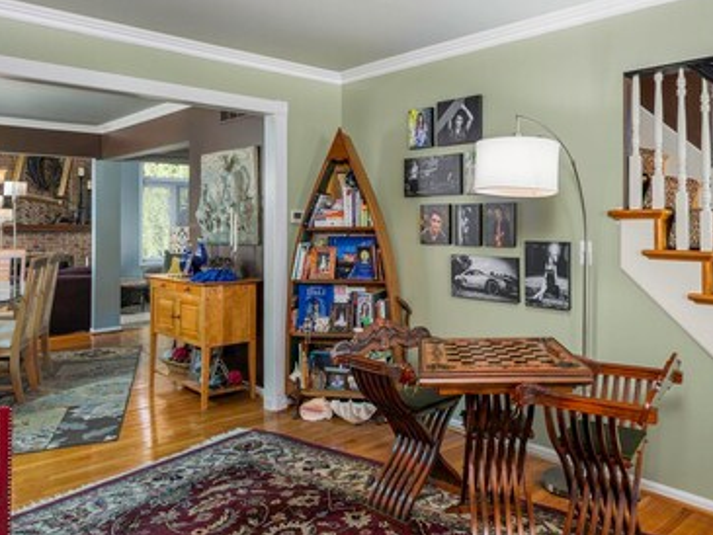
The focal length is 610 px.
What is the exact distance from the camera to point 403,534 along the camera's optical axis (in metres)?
2.63

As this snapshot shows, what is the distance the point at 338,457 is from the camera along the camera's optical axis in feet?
11.4

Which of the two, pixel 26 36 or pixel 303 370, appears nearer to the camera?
pixel 26 36

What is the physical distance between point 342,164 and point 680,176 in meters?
2.35

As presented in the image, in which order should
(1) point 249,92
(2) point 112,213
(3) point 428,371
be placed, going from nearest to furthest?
(3) point 428,371 < (1) point 249,92 < (2) point 112,213

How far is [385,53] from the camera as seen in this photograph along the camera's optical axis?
3.98m

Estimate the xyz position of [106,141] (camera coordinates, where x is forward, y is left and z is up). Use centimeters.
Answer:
(771, 295, 154)

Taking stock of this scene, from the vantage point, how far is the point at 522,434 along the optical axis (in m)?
2.40

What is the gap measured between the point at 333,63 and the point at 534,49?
158 centimetres

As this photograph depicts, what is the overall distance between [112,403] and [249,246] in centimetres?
145

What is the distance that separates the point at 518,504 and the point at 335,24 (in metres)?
2.65

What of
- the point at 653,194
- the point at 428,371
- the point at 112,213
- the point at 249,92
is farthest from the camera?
the point at 112,213

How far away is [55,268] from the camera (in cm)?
544

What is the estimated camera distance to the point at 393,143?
419 centimetres

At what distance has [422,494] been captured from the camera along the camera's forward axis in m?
3.01

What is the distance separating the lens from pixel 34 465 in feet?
11.9

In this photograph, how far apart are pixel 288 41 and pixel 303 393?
232 cm

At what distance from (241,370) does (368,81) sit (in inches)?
97.0

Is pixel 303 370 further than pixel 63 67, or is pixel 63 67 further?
pixel 303 370

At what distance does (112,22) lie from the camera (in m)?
3.59

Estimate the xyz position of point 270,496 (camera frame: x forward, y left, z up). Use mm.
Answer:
(3040, 379, -1065)

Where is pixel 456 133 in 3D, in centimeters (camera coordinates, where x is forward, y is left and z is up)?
(369, -63, 84)

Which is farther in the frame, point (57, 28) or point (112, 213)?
point (112, 213)
